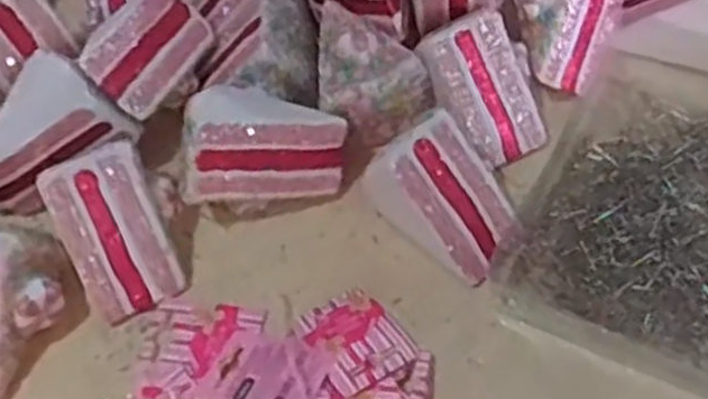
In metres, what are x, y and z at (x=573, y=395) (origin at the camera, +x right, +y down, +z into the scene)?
(0.116, 0.103, 0.468)

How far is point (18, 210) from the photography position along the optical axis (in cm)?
57.5

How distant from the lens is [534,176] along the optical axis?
54.3 cm

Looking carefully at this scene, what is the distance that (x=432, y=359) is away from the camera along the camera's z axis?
487mm

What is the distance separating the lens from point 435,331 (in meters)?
0.500

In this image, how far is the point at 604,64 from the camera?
0.577m

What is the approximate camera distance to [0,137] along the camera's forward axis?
0.545 metres

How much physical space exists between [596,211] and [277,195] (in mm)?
187

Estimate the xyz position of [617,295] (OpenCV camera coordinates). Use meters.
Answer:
(0.147, 0.054, 0.491)

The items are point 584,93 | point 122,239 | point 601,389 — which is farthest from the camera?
point 584,93

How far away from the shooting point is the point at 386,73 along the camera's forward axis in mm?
532

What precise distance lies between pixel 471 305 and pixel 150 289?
0.181 meters

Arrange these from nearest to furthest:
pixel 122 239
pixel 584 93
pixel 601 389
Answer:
pixel 601 389 → pixel 122 239 → pixel 584 93

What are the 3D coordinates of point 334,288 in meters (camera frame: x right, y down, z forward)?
(-0.010, 0.051, 0.521)

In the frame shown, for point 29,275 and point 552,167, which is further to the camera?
point 552,167

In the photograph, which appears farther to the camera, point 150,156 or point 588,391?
point 150,156

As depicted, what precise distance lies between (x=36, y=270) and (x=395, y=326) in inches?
7.65

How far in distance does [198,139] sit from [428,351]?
0.171m

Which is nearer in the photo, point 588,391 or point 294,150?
point 588,391

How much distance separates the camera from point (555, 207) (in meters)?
0.526

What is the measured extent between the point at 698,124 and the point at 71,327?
1.304ft

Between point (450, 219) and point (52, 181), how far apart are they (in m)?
0.218

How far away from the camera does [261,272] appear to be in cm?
52.8
